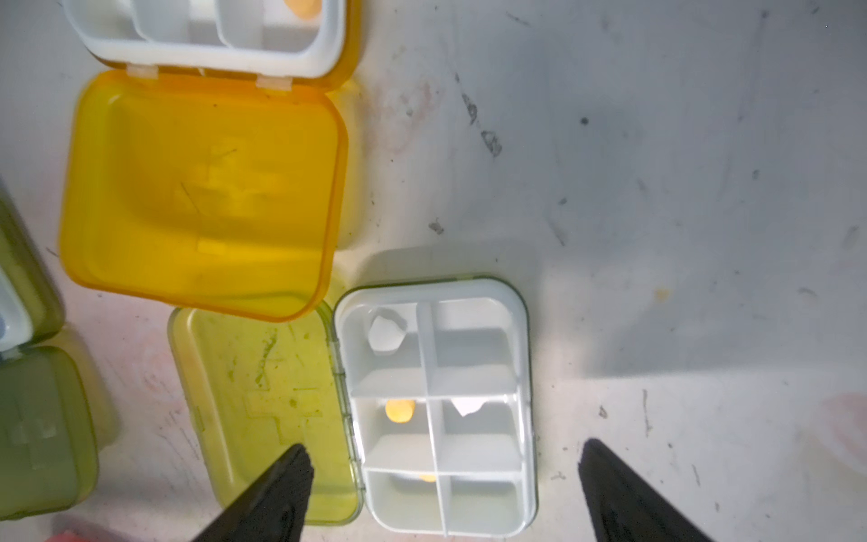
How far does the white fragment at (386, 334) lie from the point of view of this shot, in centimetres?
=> 12.4 centimetres.
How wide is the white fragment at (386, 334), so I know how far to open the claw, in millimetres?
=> 14 millimetres.
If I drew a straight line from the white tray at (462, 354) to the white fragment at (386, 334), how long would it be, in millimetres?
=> 31 millimetres.
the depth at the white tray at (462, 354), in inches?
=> 4.8 inches.
